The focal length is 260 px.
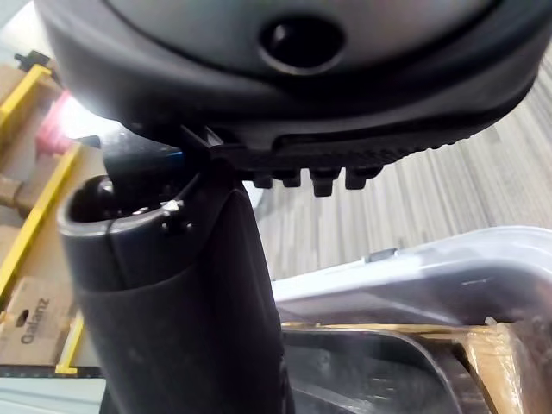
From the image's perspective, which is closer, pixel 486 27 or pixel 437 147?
pixel 486 27

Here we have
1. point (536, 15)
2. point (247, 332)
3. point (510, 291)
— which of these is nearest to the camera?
point (536, 15)

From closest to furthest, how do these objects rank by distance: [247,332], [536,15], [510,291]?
[536,15]
[247,332]
[510,291]

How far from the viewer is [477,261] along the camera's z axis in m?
0.14

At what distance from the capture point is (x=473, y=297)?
0.480 feet

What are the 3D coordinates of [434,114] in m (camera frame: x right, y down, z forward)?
(0.035, -0.023, 0.060)

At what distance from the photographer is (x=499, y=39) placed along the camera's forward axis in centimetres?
4.8

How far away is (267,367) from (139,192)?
0.201ft

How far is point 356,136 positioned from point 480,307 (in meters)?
0.14

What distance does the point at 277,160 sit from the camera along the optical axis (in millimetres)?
74

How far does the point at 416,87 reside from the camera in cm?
5.5

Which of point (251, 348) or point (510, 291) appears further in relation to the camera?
point (510, 291)

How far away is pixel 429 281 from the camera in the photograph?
0.482ft

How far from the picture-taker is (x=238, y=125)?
63 millimetres

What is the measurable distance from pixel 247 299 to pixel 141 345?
0.03 m

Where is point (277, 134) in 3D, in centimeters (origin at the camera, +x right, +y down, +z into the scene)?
(-0.1, -2.0, 6.6)

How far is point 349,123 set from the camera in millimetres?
62

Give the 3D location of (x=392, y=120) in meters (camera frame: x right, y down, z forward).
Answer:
(0.026, -0.022, 0.061)

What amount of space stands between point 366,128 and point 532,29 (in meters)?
0.03

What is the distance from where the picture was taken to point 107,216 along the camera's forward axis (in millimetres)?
61

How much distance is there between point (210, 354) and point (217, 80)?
0.06m

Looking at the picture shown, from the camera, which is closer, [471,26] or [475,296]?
[471,26]

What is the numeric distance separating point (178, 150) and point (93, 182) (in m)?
0.02
